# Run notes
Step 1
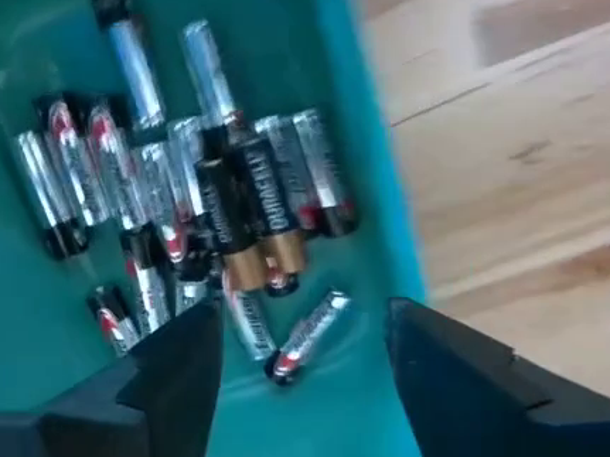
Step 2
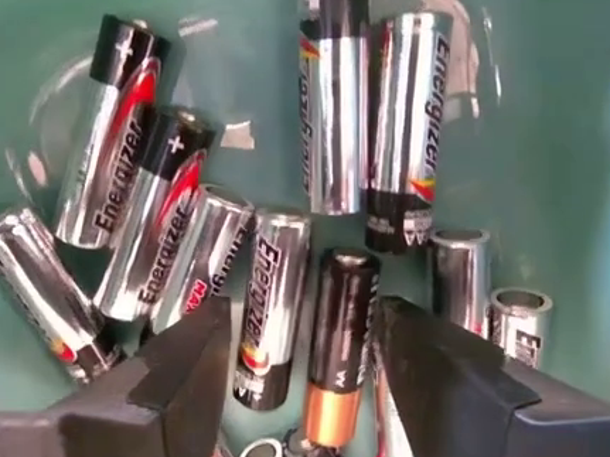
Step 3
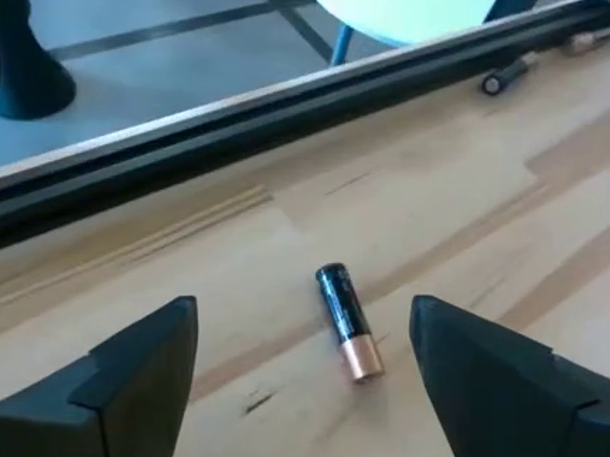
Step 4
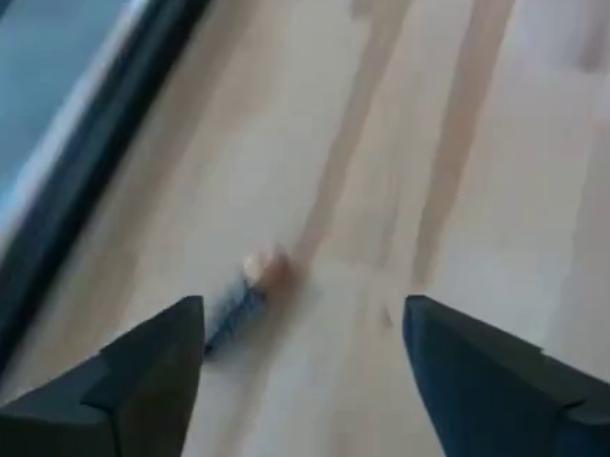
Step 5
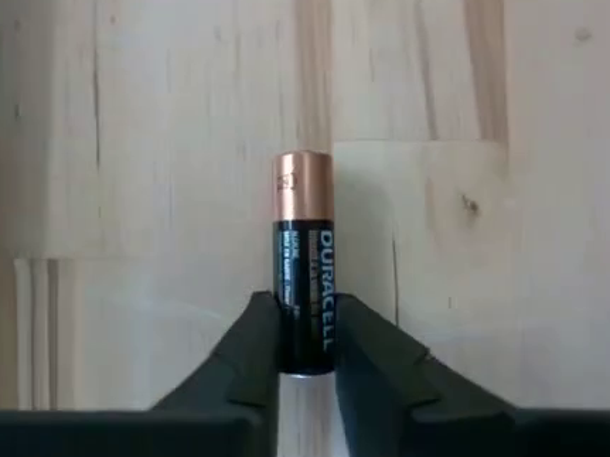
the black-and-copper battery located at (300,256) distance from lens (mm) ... 87
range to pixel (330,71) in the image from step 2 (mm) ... 90
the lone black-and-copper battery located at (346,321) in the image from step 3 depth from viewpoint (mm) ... 184
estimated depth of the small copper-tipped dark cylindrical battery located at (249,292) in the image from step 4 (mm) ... 168
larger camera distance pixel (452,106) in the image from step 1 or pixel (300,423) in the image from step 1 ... pixel (300,423) in the image from step 1
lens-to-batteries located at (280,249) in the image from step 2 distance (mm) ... 99
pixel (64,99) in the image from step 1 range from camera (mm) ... 158
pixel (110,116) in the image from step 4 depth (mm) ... 191
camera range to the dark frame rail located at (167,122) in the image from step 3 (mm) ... 214
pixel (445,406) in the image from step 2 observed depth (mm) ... 77
